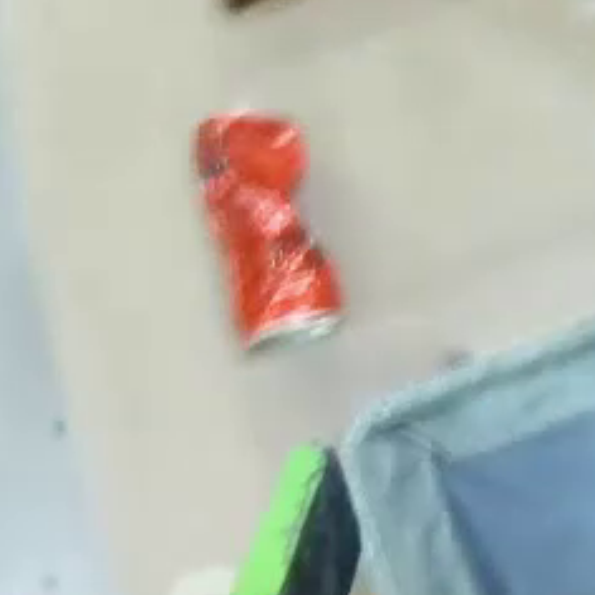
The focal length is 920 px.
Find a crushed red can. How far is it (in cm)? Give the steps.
Location: (248, 152)
Opposite edges: (240, 114), (294, 339)
Span in pixels = sqrt((294 - 240)**2 + (339 - 114)**2) = 231 px
Real span ~ 11.8 cm
Distance = focal length * real span / span in pixels = 920 * 11.8 / 231 = 47.0 cm
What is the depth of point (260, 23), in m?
0.527
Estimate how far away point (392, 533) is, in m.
0.375
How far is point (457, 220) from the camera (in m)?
0.490
